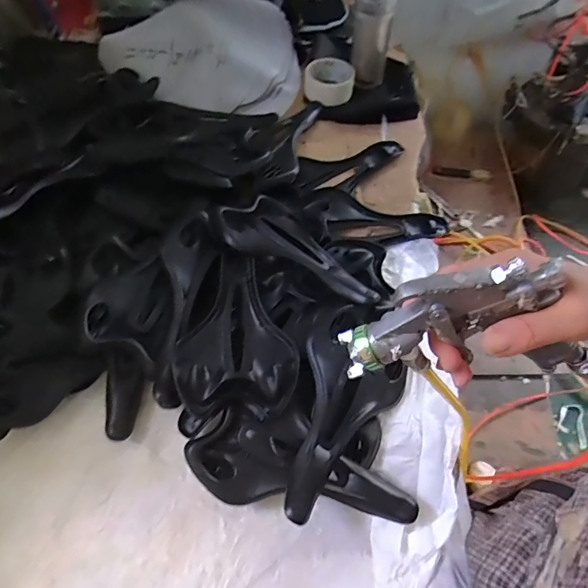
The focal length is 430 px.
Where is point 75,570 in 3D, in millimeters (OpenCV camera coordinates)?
(-250, 315, 486)

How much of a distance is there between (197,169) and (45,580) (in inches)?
21.55

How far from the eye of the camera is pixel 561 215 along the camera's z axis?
5.695ft

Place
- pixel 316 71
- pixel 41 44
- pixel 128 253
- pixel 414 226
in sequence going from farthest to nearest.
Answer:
pixel 41 44, pixel 316 71, pixel 414 226, pixel 128 253

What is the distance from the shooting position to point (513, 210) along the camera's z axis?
169.7 cm

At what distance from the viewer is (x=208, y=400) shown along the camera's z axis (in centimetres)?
49.9

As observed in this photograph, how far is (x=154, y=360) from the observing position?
53.1 cm

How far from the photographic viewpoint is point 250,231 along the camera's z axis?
59.3cm

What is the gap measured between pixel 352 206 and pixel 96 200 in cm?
37.2

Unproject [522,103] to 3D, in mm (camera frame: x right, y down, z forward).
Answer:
(804, -672, 1498)

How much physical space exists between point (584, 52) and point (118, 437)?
5.555 feet

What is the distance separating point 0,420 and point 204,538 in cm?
27.9

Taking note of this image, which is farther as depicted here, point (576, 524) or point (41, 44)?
point (41, 44)

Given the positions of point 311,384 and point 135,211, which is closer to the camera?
point 311,384

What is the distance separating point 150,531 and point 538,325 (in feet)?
1.567

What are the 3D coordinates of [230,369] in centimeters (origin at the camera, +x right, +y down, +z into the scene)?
(-7.7, 9.1, 51.4)

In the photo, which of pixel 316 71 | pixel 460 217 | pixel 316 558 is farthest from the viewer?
pixel 460 217

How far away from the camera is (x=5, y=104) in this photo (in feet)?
2.173

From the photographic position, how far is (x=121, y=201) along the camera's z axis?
1.977 ft

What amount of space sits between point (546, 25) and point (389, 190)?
45.31 inches

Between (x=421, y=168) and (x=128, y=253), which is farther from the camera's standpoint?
(x=421, y=168)

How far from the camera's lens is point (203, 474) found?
478 mm

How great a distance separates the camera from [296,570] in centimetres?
48.3
